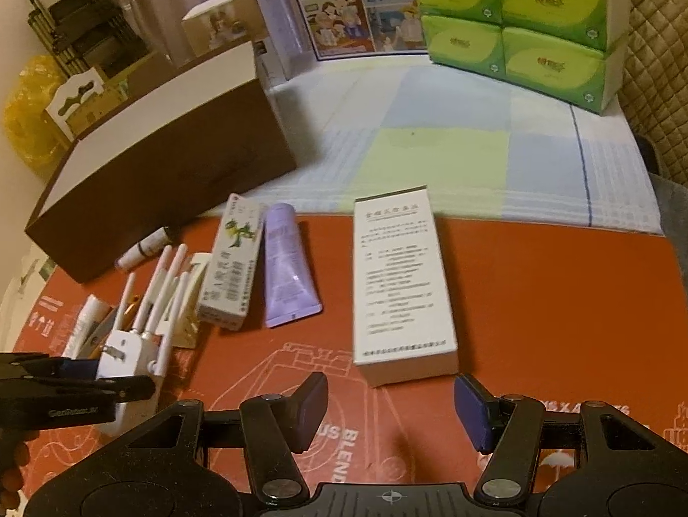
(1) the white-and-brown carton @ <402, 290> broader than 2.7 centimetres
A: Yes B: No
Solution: A
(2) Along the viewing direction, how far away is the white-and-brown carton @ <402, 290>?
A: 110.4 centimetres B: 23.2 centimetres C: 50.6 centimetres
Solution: B
